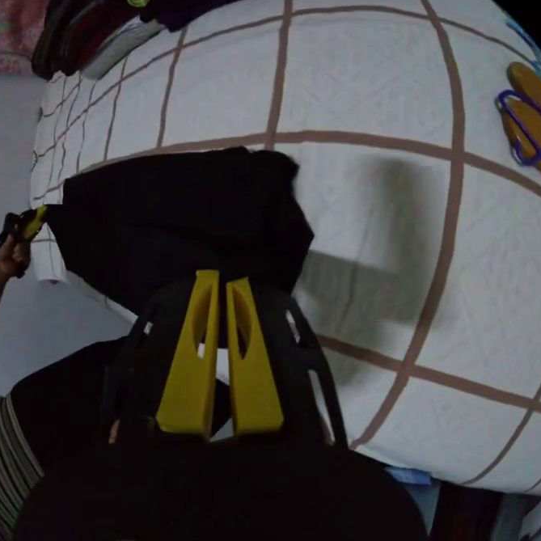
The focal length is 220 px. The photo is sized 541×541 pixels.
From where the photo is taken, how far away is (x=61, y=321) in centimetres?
117.3

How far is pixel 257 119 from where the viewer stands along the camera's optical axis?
330 mm

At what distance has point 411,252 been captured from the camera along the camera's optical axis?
26.4 centimetres

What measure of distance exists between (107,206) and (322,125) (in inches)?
21.26

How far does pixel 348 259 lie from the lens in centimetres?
29.9

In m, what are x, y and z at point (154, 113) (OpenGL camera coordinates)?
(-0.251, 0.390, -0.425)

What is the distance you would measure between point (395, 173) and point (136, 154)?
554 millimetres

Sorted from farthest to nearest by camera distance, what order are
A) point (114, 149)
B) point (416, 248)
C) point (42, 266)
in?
point (42, 266), point (114, 149), point (416, 248)

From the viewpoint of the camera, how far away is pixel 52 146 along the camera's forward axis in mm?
795

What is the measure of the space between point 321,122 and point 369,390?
38.9 centimetres

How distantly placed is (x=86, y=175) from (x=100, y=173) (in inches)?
4.53

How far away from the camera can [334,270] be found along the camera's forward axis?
1.012ft

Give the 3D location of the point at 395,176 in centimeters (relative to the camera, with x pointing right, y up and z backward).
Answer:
(16.5, 12.3, -26.4)

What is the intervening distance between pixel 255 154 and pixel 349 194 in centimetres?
14.0

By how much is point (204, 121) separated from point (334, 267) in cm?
35.1

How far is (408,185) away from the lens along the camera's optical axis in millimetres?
258

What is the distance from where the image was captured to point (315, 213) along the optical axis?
31.2cm

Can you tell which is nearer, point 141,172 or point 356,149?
point 356,149

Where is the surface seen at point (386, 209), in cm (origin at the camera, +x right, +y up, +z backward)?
(15.1, 8.1, -27.3)

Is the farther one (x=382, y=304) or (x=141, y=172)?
(x=141, y=172)

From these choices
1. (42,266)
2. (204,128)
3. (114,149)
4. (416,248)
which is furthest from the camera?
(42,266)

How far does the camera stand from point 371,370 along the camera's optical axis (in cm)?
28.9

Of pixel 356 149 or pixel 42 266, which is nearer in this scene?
pixel 356 149
